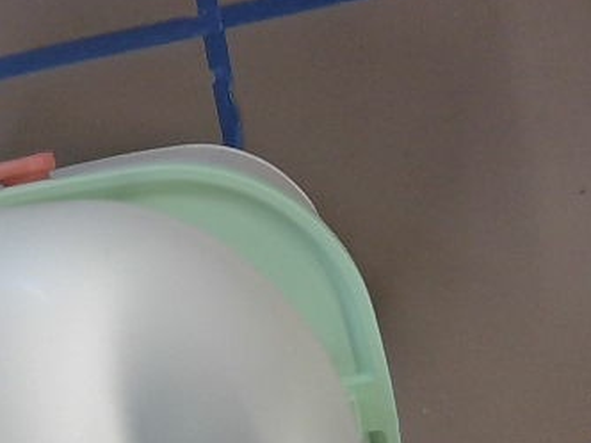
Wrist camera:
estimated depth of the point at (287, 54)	0.38 metres
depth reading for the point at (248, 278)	0.17 metres
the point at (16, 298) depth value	0.15 metres
